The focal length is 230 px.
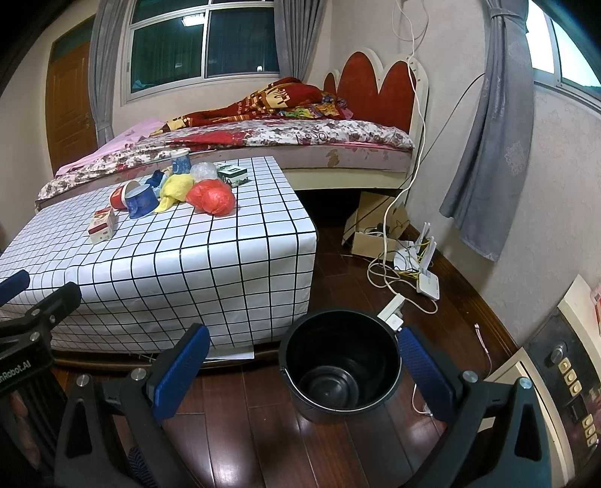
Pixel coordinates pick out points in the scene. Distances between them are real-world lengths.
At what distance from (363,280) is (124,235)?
2.736 ft

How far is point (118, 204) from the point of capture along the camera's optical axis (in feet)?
1.369

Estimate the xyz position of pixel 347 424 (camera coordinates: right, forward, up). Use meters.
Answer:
(0.116, 0.475, -0.428)

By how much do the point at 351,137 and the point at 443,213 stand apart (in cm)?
49.0

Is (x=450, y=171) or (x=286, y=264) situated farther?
(x=450, y=171)

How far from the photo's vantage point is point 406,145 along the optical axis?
2.965 feet

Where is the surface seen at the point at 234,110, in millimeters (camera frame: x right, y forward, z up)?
(-523, 1472, 1147)

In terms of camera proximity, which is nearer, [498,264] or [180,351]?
[180,351]

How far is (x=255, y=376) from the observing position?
1.893 ft

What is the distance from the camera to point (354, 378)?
0.566 m

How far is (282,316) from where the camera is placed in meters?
0.456

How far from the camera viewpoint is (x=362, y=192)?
3.689 ft

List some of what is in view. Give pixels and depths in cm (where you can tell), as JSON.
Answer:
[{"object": "safe", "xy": [563, 379]}, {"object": "checked table", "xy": [210, 255], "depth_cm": 32.3}, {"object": "red plastic bag", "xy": [210, 197], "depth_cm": 37.9}, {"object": "blue bowl", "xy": [141, 202], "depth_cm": 38.8}, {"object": "black bucket", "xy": [340, 362], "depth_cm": 58.3}, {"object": "power strip", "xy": [392, 313], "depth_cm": 70.8}]

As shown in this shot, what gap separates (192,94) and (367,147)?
6.037ft

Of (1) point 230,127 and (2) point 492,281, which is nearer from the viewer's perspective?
(2) point 492,281

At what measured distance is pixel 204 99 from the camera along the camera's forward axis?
5.430 ft

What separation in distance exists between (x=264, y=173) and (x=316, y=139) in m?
0.375

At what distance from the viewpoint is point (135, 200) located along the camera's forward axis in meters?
0.378
